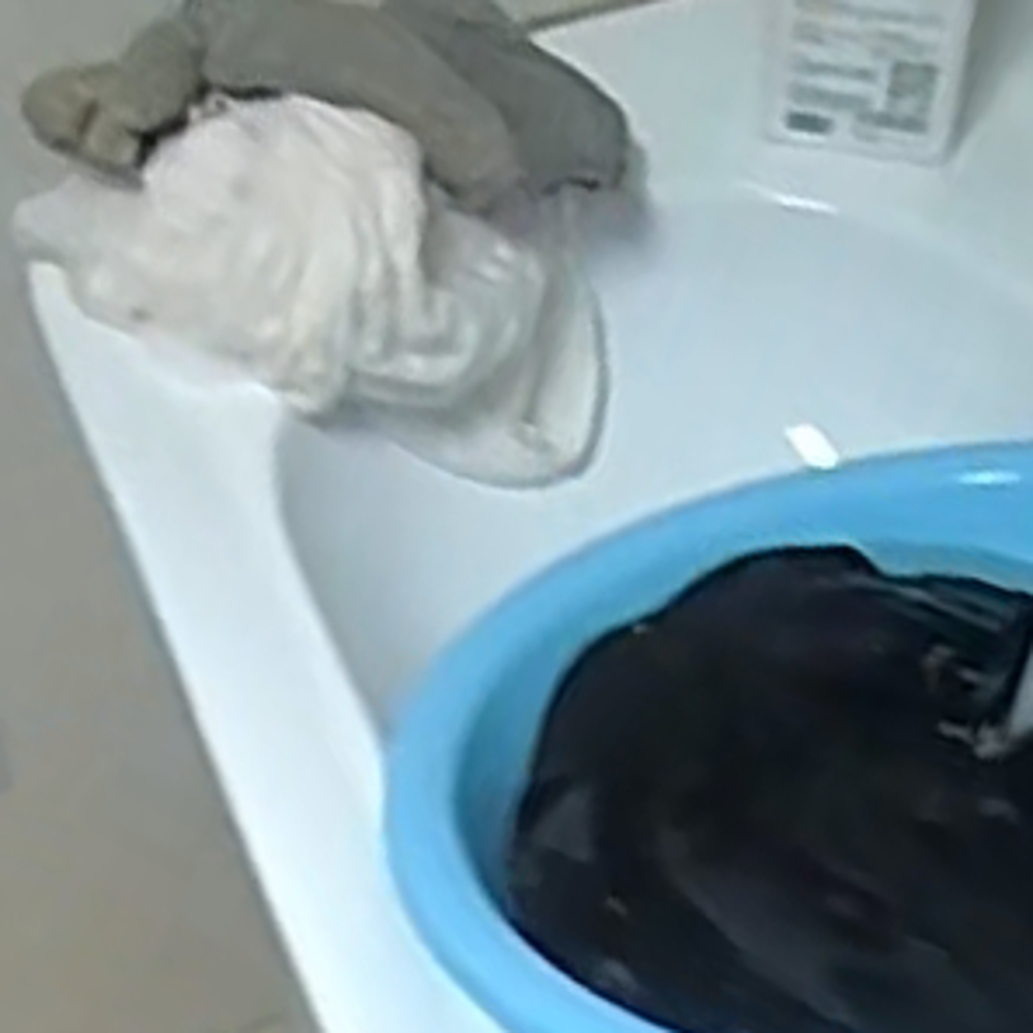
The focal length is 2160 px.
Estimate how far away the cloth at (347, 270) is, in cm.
80.1
